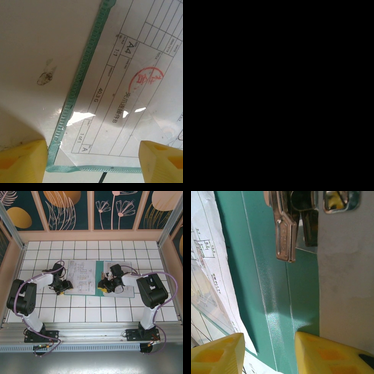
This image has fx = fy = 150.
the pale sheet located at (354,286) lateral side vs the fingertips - Right
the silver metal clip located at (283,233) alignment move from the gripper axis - Right: 0.5 centimetres and up: 6.4 centimetres
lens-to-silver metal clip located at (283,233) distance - 6.0 centimetres
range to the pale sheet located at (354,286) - 5.4 centimetres
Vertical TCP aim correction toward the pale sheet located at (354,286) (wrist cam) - Up
